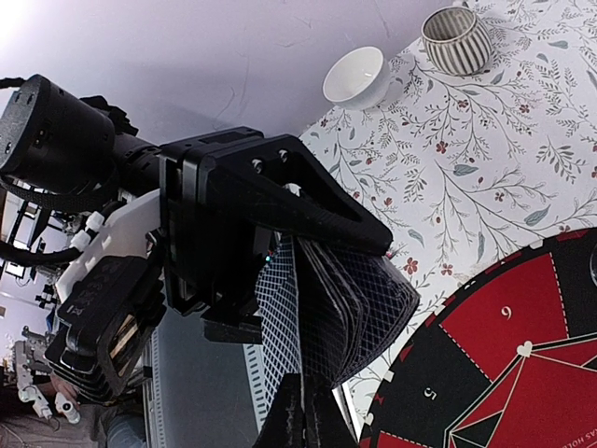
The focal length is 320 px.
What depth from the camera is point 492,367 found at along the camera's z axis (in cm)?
25.1

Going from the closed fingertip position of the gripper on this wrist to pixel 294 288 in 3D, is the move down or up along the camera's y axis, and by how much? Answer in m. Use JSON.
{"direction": "up", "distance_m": 0.025}

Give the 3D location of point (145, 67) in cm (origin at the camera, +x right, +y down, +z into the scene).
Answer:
(-28.5, -28.6, 49.4)

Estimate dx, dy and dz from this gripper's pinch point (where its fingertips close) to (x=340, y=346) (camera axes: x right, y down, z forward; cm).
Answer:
(1.3, -0.8, 1.5)

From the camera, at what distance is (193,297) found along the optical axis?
6.84 inches

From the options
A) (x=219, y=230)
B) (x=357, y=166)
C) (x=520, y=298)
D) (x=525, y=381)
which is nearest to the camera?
(x=219, y=230)

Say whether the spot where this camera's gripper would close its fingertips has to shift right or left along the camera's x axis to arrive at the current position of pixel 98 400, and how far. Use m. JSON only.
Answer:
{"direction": "left", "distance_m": 0.072}

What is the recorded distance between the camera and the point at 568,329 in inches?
8.35

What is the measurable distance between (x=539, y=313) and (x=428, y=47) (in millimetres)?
363

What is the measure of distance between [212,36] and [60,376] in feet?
1.833

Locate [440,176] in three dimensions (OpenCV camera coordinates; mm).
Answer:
(178, -58, 374)

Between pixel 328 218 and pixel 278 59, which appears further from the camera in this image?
pixel 278 59

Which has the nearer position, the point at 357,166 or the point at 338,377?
the point at 338,377

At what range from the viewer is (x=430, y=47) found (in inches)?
14.54

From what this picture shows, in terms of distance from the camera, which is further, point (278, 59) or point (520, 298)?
point (278, 59)

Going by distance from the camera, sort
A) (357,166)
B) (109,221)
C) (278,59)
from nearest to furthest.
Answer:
(109,221), (357,166), (278,59)

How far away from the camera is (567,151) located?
263 mm

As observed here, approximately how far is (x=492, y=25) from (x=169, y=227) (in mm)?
544

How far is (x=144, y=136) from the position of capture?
60.3 cm

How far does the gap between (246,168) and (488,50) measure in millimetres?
415

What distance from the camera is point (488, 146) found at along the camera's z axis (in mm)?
339

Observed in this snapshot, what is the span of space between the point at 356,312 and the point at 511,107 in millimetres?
376

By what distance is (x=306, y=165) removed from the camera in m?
0.154

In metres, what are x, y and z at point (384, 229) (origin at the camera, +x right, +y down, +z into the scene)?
(0.036, 0.003, 0.132)

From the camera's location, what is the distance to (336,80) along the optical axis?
504mm

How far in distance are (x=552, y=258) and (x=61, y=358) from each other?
1.213 feet

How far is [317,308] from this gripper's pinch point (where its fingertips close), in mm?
34
